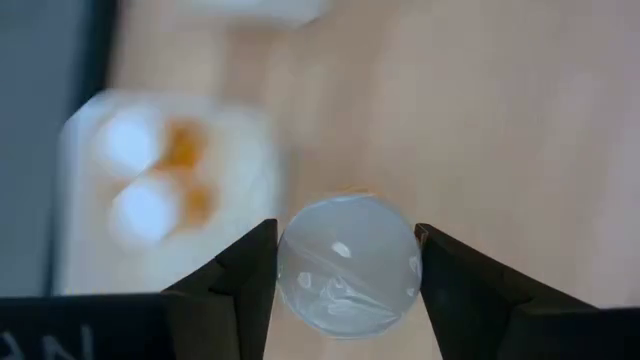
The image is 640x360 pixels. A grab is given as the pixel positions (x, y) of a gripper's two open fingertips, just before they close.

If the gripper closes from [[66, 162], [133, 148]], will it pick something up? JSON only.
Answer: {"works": false, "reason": "finger_hits_object"}

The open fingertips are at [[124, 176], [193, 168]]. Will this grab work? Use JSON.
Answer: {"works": true}

